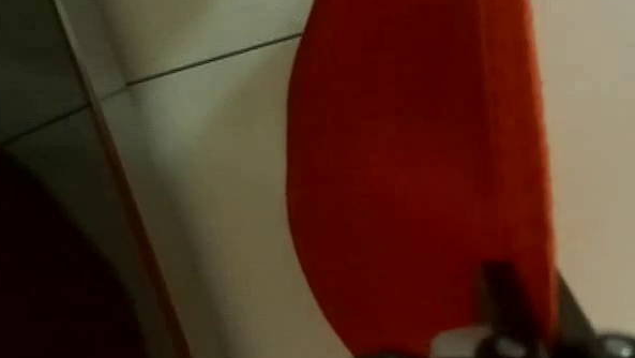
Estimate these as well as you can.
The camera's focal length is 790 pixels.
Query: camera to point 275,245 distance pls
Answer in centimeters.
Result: 45.2 centimetres
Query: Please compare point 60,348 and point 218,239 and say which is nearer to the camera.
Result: Point 60,348
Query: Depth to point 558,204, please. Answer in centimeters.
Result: 41.9 centimetres
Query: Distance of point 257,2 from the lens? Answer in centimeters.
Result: 44.2 centimetres
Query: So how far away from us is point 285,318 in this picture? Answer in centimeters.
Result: 45.6 centimetres
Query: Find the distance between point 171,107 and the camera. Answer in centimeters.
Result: 45.8 centimetres
